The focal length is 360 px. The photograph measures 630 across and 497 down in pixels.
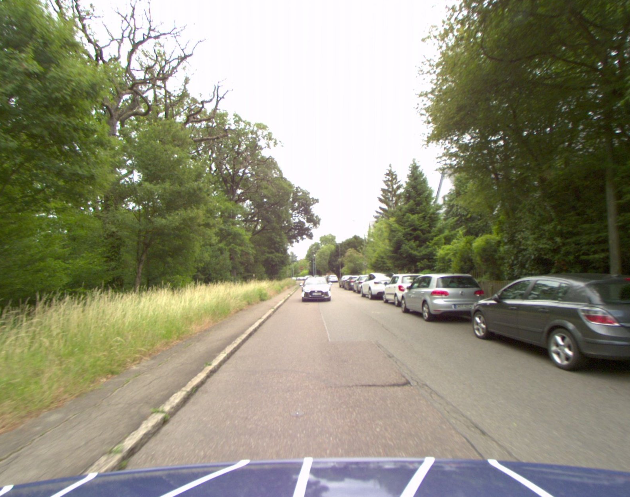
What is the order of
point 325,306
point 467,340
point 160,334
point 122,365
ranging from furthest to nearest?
point 325,306 → point 467,340 → point 160,334 → point 122,365

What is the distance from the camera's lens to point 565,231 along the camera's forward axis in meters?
9.80

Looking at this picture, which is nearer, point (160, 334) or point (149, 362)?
point (149, 362)

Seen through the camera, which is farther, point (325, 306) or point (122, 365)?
point (325, 306)

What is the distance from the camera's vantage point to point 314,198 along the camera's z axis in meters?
67.1

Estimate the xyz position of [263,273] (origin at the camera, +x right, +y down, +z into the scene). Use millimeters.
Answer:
(-7448, 3625, 51130)

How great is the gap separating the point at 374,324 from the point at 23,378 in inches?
350

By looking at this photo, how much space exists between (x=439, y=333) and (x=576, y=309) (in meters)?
4.34

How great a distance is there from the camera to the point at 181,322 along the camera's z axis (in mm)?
9799

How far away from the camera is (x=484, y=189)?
1446 centimetres

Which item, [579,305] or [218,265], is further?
[218,265]

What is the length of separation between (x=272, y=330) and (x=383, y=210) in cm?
4449

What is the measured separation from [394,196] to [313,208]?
18.8 meters

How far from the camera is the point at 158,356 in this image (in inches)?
266

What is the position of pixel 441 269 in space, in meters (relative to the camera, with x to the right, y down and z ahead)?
(8.30, 1.40, 23.62)

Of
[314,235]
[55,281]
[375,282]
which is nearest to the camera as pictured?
[55,281]

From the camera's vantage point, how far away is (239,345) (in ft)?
26.3

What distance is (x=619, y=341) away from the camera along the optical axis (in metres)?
4.70

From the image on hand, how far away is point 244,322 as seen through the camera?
1189 centimetres

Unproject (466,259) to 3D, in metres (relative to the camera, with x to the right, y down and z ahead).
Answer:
(7.04, 0.57, 16.83)

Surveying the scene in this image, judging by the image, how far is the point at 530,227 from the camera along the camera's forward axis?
10795 millimetres

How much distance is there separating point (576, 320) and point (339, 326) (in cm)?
673

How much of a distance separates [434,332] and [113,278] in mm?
13419
